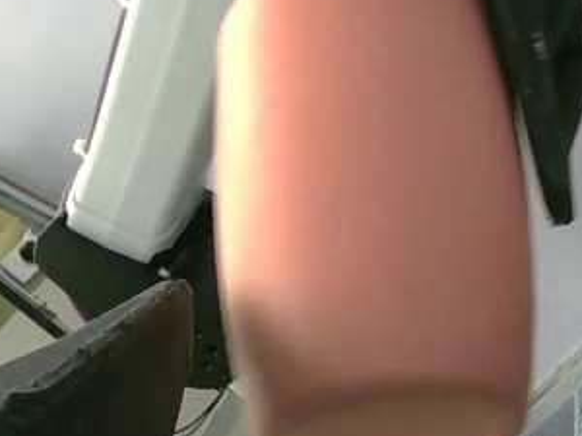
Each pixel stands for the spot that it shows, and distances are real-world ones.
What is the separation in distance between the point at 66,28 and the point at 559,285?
0.555 m

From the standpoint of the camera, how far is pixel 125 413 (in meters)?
0.120

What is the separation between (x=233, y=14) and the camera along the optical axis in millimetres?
186

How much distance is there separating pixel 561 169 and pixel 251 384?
84mm

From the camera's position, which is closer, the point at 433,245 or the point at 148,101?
the point at 433,245

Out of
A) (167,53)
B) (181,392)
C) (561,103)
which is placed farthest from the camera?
(167,53)

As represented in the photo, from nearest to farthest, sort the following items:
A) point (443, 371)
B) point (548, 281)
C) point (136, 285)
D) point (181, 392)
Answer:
point (443, 371)
point (181, 392)
point (136, 285)
point (548, 281)

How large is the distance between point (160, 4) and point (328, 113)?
203 millimetres

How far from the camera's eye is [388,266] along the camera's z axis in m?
0.132

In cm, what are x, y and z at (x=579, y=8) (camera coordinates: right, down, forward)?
(8.2, -6.0, 20.7)

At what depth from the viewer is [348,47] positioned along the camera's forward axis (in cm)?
15.7

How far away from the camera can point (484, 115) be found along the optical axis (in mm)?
152

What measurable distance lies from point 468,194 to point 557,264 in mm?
661

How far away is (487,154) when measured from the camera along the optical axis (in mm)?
147

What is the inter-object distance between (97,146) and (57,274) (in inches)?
3.01

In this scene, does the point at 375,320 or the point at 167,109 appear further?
the point at 167,109

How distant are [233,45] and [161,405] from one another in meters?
0.085

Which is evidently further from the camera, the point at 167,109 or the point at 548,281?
the point at 548,281

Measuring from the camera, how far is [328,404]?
0.428 feet

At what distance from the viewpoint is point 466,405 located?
0.131 m

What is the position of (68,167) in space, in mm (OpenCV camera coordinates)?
(-242, -57, 888)

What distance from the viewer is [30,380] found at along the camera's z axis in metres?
0.100

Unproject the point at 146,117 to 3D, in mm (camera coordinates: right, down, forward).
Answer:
(-66, -47, 365)
